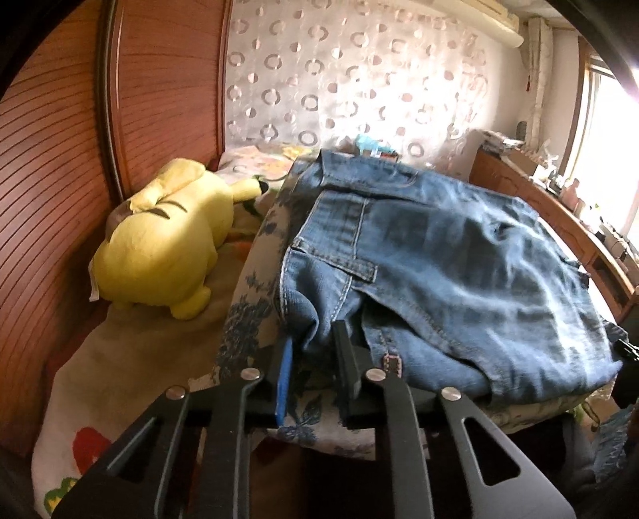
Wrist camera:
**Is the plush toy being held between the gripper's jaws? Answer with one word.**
No

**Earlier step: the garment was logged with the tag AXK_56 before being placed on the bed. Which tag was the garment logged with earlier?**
The garment was logged with the tag AXK_56.

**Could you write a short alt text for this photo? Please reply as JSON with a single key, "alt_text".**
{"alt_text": "Black gripper jaws in front of blue denim clothing on a bed, with a yellow plush toy to the left."}

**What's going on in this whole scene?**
A black gripper reaches toward a piece of blue denim clothing lying on patterned fabric on a bed. A yellow plush toy rests by a curved wooden panel on the left. Behind them are a sheer curtain with ring shapes and a bright window over a cluttered wooden ledge.

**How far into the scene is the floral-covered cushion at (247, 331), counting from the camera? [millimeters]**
Maybe 153 millimetres.

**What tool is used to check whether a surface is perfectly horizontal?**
A spirit level

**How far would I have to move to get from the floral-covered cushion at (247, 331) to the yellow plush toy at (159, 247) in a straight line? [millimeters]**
Roughly 251 millimetres.

